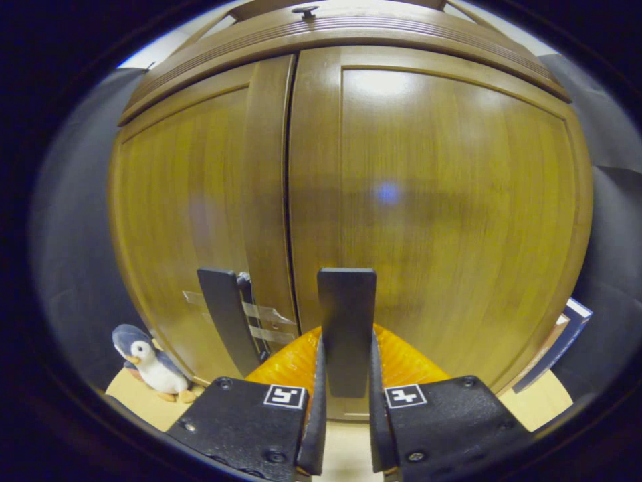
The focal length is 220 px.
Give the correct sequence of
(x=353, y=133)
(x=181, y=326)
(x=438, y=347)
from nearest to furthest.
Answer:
(x=353, y=133), (x=438, y=347), (x=181, y=326)

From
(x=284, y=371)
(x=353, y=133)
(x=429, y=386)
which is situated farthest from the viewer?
(x=353, y=133)

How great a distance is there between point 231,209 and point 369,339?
0.13 metres

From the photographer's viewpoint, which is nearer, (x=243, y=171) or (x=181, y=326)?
(x=243, y=171)

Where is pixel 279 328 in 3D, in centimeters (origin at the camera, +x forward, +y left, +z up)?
(15.9, 3.6, -8.0)

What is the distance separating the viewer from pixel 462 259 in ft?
0.38

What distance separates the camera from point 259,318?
15.7cm

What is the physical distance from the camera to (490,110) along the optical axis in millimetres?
82

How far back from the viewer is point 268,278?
148mm

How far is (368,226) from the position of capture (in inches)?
4.89

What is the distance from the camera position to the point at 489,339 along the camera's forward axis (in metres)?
0.13

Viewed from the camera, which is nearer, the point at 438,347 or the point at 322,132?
the point at 322,132

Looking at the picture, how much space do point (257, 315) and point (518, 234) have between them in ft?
0.69

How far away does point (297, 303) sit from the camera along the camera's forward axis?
15.0cm

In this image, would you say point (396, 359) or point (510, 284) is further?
point (510, 284)

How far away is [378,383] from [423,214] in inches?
4.16

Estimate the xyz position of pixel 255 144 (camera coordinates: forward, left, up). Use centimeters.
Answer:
(12.2, 4.5, 7.0)

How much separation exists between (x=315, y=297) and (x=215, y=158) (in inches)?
5.27

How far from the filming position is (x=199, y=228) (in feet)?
0.48

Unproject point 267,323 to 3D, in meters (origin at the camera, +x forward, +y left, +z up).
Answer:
(0.158, 0.045, -0.075)

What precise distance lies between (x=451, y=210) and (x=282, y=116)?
0.12 meters

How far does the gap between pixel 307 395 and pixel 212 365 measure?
9.56 inches

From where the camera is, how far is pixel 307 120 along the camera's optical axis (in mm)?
111
